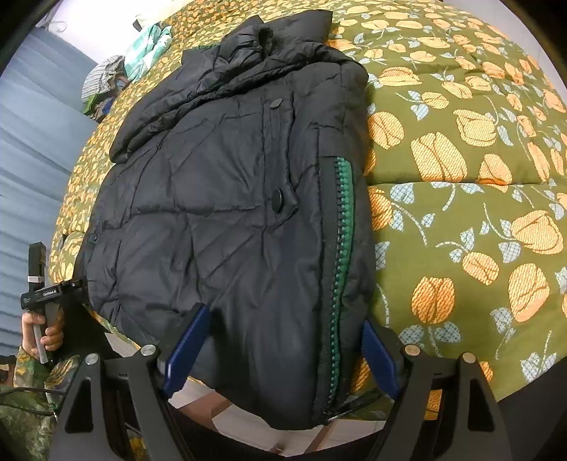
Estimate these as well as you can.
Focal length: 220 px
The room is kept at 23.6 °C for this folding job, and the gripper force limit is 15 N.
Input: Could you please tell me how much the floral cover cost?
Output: I'm sorry, but the photo can't show what it cost.
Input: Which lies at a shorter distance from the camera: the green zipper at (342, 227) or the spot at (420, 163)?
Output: the green zipper at (342, 227)
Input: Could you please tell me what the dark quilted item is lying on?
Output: A green floral padded cover
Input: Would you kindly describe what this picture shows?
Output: A black padded garment with a green-edged zip lies on a green and yellow floral quilted cover, with dark gripper fingers in front and a hand holding a device at the left.
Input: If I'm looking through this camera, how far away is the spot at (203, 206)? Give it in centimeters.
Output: 17.6 centimeters
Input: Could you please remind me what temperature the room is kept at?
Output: The room is kept at 23.6 °C.
